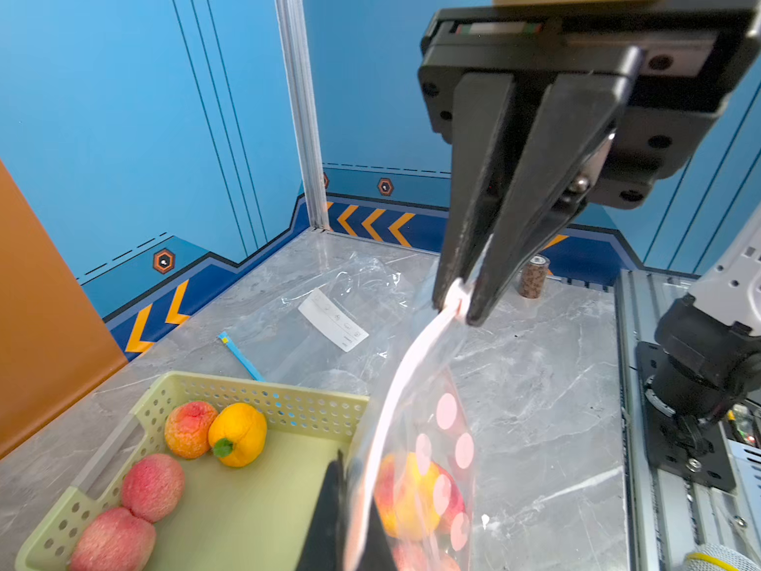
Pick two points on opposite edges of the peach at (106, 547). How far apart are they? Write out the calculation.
Real size ≈ 6.4 cm
Edge pixels: (81, 535), (143, 566)
Size in pixels = √((143 − 81)² + (566 − 535)²) = 69 px
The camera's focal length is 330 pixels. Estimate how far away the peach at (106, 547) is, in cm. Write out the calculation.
Depth = focal length × real size / size in pixels = 330 × 6.4 / 69 = 30.6 cm
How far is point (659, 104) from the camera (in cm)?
11.2
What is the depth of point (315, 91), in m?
0.82
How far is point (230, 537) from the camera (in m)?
0.35
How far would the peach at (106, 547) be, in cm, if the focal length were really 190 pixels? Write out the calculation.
Depth = focal length × real size / size in pixels = 190 × 6.4 / 69 = 17.6 cm
